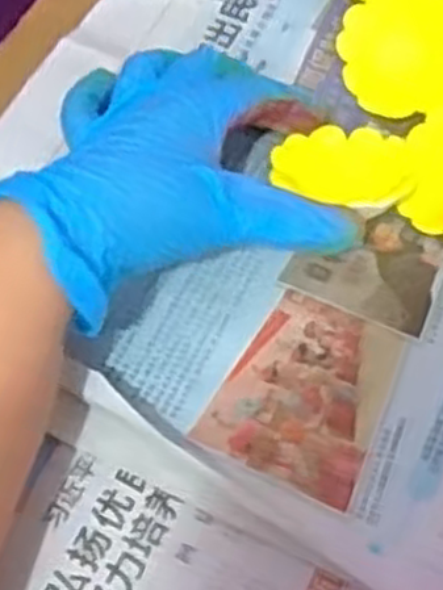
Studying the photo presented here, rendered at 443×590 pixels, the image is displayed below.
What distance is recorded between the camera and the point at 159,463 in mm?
369

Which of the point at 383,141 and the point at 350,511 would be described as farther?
the point at 383,141

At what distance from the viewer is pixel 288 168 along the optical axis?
1.312 ft

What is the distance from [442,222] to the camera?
39.6cm

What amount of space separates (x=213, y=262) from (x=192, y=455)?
8.3cm

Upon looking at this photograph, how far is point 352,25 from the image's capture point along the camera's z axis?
1.412 ft

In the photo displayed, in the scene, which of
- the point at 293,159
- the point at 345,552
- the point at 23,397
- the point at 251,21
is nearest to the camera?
the point at 23,397

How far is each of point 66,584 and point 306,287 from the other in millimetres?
147

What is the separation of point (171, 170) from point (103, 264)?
4.3cm

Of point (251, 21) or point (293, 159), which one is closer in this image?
point (293, 159)

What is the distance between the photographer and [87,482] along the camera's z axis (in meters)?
0.37

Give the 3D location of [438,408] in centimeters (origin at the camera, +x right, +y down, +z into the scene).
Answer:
(8.4, 4.4, 36.7)

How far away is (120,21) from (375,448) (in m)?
0.24

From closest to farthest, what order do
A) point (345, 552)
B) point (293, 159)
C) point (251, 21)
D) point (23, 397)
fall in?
point (23, 397) < point (345, 552) < point (293, 159) < point (251, 21)

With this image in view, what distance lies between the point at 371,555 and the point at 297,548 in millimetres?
27

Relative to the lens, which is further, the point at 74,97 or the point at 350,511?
the point at 74,97

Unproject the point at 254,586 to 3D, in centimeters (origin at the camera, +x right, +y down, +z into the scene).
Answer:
(1.2, 10.6, 35.1)

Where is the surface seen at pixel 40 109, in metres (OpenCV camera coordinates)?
(-0.082, -0.084, 0.443)

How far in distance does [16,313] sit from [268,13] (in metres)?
0.23

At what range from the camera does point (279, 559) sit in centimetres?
35.4

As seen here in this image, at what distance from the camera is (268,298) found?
394mm

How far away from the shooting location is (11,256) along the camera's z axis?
31.0 centimetres

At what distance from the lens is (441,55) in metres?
0.42
